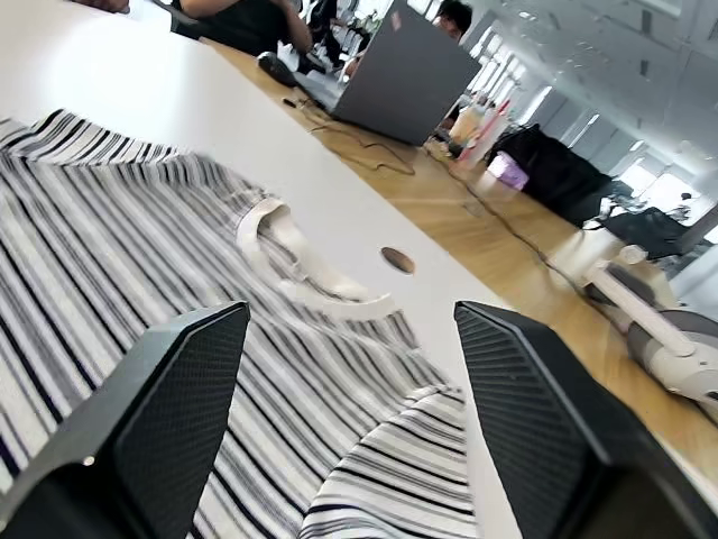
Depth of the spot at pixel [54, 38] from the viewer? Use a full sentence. The depth at the spot at pixel [54, 38] is 40.5 centimetres.
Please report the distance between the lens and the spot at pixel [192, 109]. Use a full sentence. The spot at pixel [192, 109] is at a depth of 43.2 centimetres.
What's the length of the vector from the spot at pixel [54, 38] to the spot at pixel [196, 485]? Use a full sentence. A straight line from the spot at pixel [54, 38] to the spot at pixel [196, 485] would be 58.8 centimetres long.
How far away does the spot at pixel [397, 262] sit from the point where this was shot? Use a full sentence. The distance between the lens and the spot at pixel [397, 262] is 39.3 centimetres.
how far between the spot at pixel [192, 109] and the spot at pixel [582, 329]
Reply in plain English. Straight-line distance, the spot at pixel [192, 109] to the spot at pixel [582, 329]: 62.6 centimetres.
